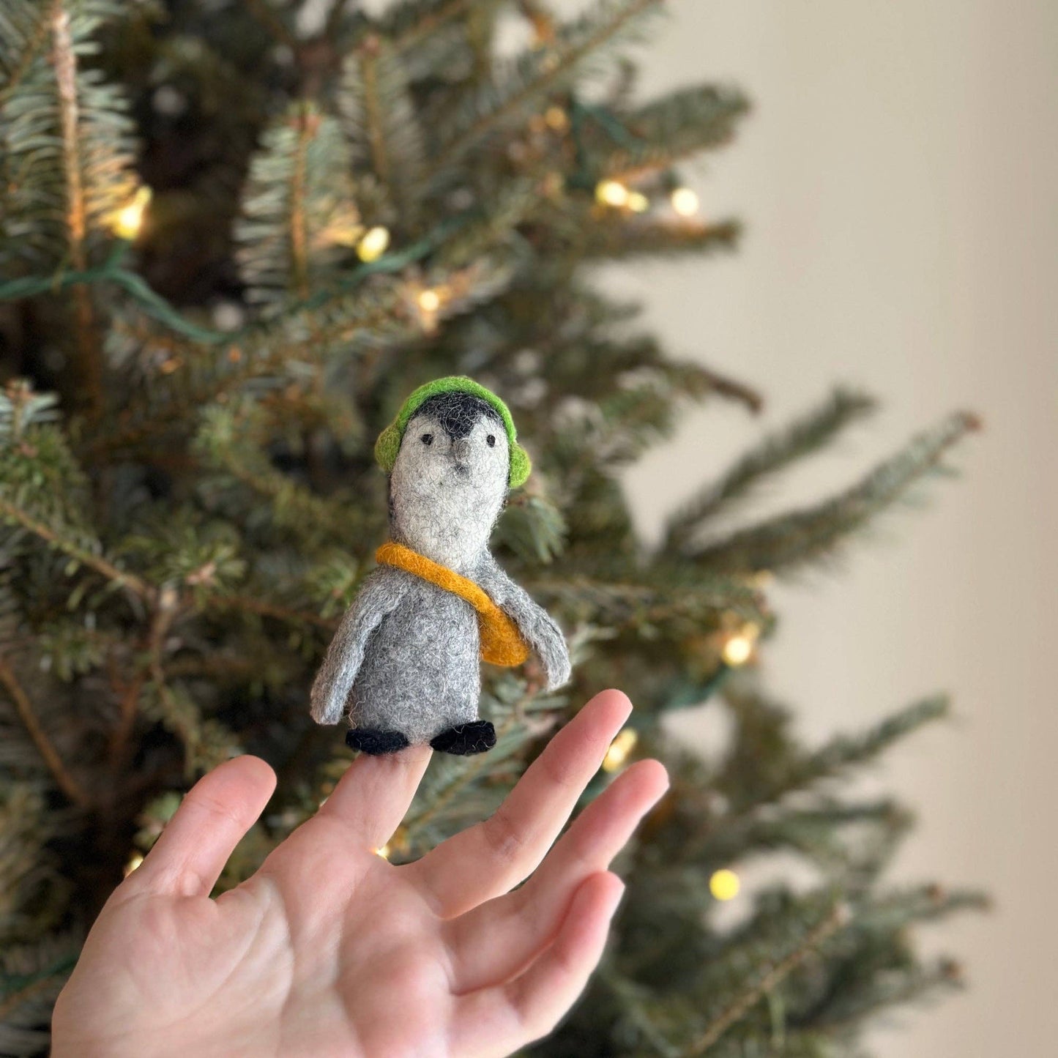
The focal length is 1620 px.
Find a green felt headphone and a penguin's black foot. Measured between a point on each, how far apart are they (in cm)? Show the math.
Green felt headphone: pixel (449, 387), depth ≈ 41.9 cm
Penguin's black foot: pixel (466, 739), depth ≈ 41.2 cm
Difference in the image plane ≈ 9.0 cm
Depth difference = 41.9 − 41.2 = 0.7 cm
Distance = √(difference in the image plane² + depth difference²) = √(9.0² + 0.7²) = 9.0 cm
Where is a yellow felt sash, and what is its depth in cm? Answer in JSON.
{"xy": [466, 589], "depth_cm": 41.7}
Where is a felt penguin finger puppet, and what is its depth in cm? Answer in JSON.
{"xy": [438, 584], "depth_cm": 41.6}
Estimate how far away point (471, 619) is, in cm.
42.1
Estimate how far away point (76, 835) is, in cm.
55.2
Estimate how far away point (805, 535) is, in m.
0.595
